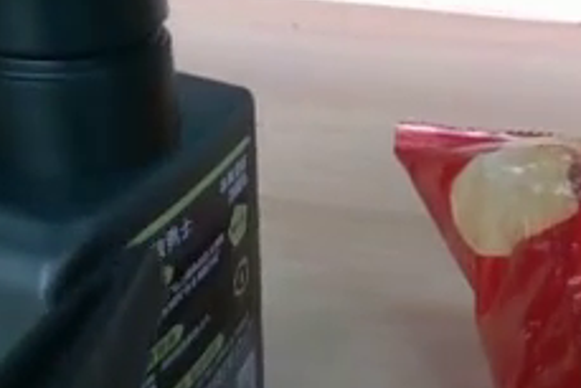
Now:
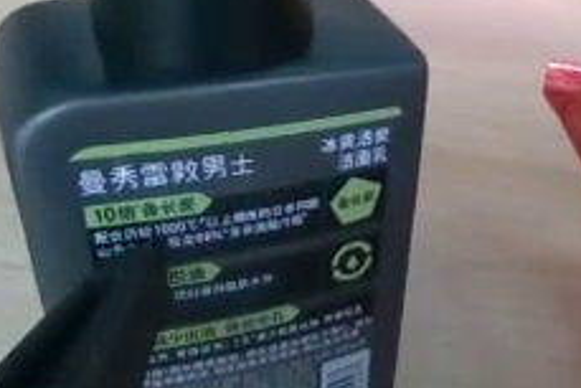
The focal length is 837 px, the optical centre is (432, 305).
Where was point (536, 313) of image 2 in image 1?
[401, 363]
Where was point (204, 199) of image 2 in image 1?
moved
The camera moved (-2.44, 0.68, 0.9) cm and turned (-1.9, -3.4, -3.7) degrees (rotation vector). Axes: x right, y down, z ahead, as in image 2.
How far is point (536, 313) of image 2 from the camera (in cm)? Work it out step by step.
Match in image 1: (401, 363)
Lens distortion: small
With the camera's turn undone = (401, 363) rotated by (1.9, 3.4, 3.7) degrees = (448, 335)
Shift in x = 448 - 536 = -88 px
Pixels from centre = 448 - 432 = 16 px
Depth = (focal length * move right - pixels from centre * move ahead) / shift = (837 * (-2.44) - 16 * 0.9) / (-88) = (-2042.28 - 14.4) / (-88) = -2056.68 / (-88) = 23.4 cm
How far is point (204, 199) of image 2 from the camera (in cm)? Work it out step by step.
Match in image 1: it moved, so can't triangulate
Depth by eye ≈ 12.5 cm
